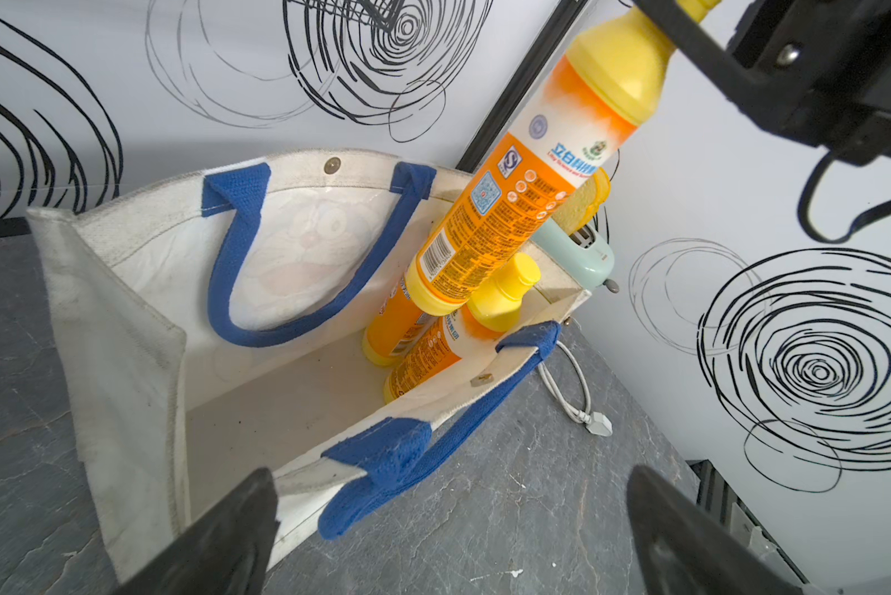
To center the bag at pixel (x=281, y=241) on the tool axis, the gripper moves 5 inches to the left and 1 inch down.
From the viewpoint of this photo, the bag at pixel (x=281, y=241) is 11 inches away.
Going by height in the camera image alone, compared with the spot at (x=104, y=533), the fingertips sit higher.
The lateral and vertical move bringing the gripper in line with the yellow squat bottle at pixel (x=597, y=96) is 3 inches to the right and 3 inches up.
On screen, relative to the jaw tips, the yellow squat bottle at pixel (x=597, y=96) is higher.
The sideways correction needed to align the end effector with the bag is 5 inches to the left.
